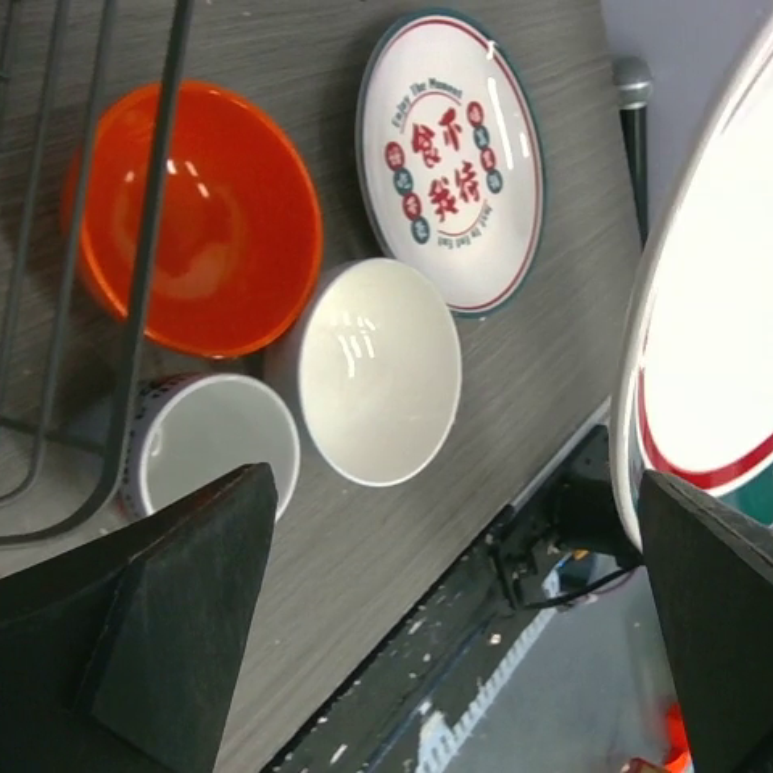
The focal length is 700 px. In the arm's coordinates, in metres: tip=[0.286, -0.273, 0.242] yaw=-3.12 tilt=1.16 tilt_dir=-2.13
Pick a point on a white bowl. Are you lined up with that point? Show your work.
White bowl: at (363, 366)
Going straight down, the gripper lands at: (135, 444)
Gap right in the picture: about 0.149 m
Gap up in the picture: about 0.031 m
Picture right, in the arm's axes = (cos(yaw), sin(yaw)) = (cos(-3.12), sin(-3.12)) = (-1.000, -0.022)
Picture up, in the arm's axes = (-sin(yaw), cos(yaw)) = (0.022, -1.000)
Move = gap right * picture right + gap up * picture up = 0.149 * (-1.000, -0.022) + 0.031 * (0.022, -1.000) = (-0.148, -0.034) m
Target = tip + move = (0.286, -0.273) + (-0.148, -0.034) = (0.138, -0.307) m
Length of the move = sqrt((-0.148)^2 + (-0.034)^2) = 0.152 m
Lined up (within 0.02 m)? 0.152 >= 0.02, so no
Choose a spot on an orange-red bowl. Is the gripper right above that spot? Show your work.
Orange-red bowl: at (240, 234)
Going straight down, the gripper lands at: (135, 444)
Gap right in the picture: about 0.075 m
Gap up in the picture: about 0.091 m
Picture right, in the arm's axes = (cos(yaw), sin(yaw)) = (cos(-3.12), sin(-3.12)) = (-1.000, -0.022)
Picture up, in the arm's axes = (-sin(yaw), cos(yaw)) = (0.022, -1.000)
Move = gap right * picture right + gap up * picture up = 0.075 * (-1.000, -0.022) + 0.091 * (0.022, -1.000) = (-0.073, -0.093) m
Target = tip + move = (0.286, -0.273) + (-0.073, -0.093) = (0.213, -0.366) m
Length of the move = sqrt((-0.073)^2 + (-0.093)^2) = 0.118 m
Lined up (within 0.02 m)? 0.118 >= 0.02, so no
